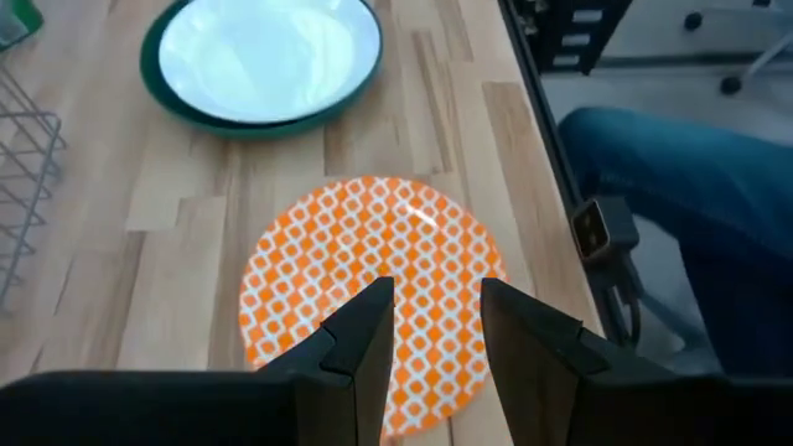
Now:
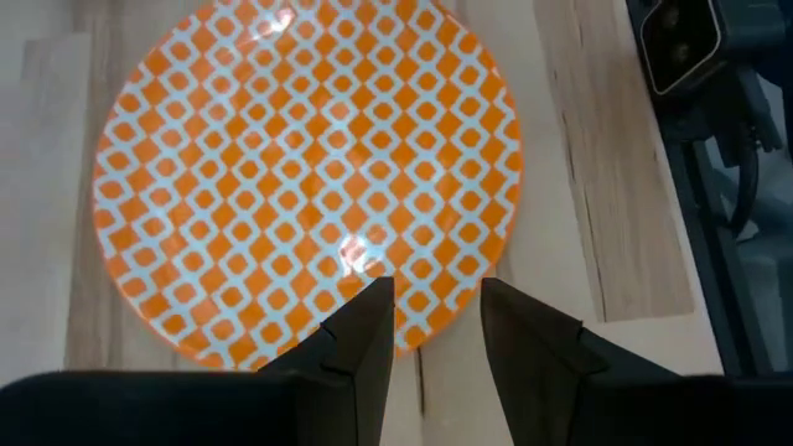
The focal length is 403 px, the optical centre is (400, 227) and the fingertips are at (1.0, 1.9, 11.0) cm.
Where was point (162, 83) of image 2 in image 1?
[285, 233]
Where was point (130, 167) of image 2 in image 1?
[261, 286]
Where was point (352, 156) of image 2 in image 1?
[405, 291]
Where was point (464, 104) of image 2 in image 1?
[475, 265]
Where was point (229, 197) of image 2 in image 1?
[323, 311]
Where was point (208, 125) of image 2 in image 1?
[311, 262]
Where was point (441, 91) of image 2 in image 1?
[461, 255]
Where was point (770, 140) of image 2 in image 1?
[640, 291]
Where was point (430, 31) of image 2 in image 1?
[455, 219]
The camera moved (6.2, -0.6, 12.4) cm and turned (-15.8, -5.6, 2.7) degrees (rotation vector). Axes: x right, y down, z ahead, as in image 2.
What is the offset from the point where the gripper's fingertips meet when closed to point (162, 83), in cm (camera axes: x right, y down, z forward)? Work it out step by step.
In image 1: (285, 233)
Lens distortion: small
With the camera's turn undone = (285, 233) rotated by (15.8, 5.6, -2.7) degrees = (322, 125)
Parallax in x = 322 - 162 = 160 px
Pixels from centre = 322 - 400 = -78 px
Depth = (focal length * move right - pixels from centre * move ahead) / parallax = (403 * 6.2 - (-78) * 12.4) / 160 = (2498.6 - (-967.2)) / 160 = 3465.8 / 160 = 21.7 cm
Right of the camera ≈ -13.0 cm
Down from the camera ≈ -7.8 cm
From the fingertips = (right, down, depth) - fingertips = (-13.0, -7.8, 21.7) - (1.0, 1.9, 11.0) = (-14.0, -9.7, 10.7) cm
Between the fingers? no
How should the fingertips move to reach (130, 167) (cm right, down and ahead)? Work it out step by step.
In image 1: (261, 286)
Lens distortion: small
With the camera's turn undone = (261, 286) rotated by (15.8, 5.6, -2.7) degrees = (305, 179)
Parallax in x = 305 - 130 = 175 px
Pixels from centre = 305 - 400 = -95 px
Depth = (focal length * move right - pixels from centre * move ahead) / parallax = (403 * 6.2 - (-95) * 12.4) / 175 = (2498.6 - (-1178)) / 175 = 3676.6 / 175 = 21.0 cm
Right of the camera = (x - centre x) * depth / focal length = (130 - 400) * 21.0 / 403 = -14.1 cm
Down from the camera = (y - centre y) * depth / focal length = (167 - 227) * 21.0 / 403 = -3.1 cm
From the fingertips = (right, down, depth) - fingertips = (-14.1, -3.1, 21.0) - (1.0, 1.9, 11.0) = (-15.1, -5.0, 10.0) cm
Between the fingers? no
